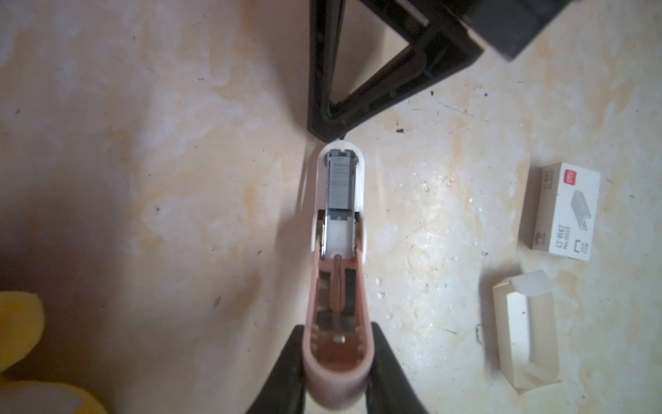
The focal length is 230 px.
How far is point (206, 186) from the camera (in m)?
0.13
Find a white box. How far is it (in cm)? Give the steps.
Location: (569, 183)
Opposite edges: (560, 255), (572, 165)
Apparent span = √((572 − 560)² + (255 − 165)²) = 91 px
Real span ≈ 5.4 cm
Depth = focal length × real span ÷ apparent span = 230 × 5.4 ÷ 91 = 13.6 cm
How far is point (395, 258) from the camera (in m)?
0.15
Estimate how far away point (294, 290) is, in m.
0.14
